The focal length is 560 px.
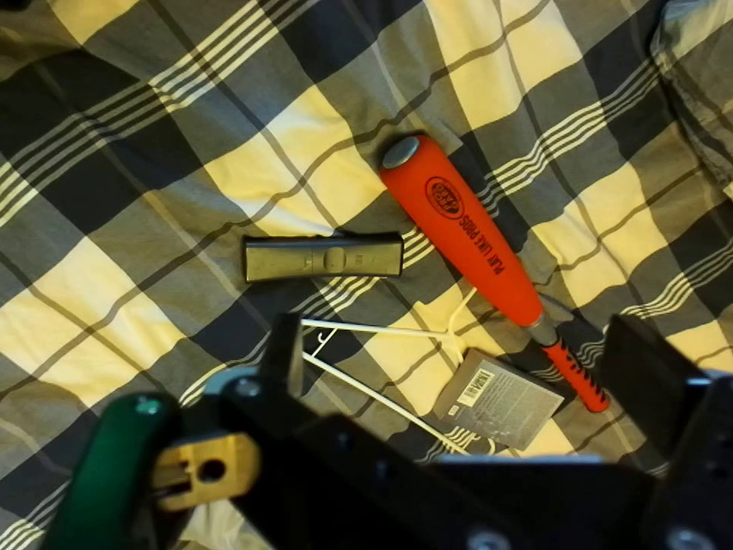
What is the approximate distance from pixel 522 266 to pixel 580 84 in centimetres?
22.4

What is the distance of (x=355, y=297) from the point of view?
0.69 metres

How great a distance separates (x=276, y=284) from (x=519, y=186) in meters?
0.32

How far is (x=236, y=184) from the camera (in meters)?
0.59

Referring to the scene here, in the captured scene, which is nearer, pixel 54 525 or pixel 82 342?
pixel 54 525

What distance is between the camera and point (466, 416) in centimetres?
78.9

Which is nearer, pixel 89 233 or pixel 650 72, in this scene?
pixel 89 233

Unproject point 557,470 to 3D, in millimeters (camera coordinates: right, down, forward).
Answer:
(32, 33, 96)

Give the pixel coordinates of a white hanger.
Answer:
[385,400]

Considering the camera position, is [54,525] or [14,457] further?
[14,457]

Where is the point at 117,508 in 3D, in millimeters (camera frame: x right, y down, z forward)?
(-37, 35, 82)

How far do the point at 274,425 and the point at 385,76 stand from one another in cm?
53.0

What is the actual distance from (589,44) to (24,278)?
0.66 m

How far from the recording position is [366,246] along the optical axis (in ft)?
2.17

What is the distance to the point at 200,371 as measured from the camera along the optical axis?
2.167 ft

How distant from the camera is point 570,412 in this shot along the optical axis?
867 mm

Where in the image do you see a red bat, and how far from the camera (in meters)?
(469,229), 0.635 meters

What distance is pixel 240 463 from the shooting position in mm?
115

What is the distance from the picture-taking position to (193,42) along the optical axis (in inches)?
20.82
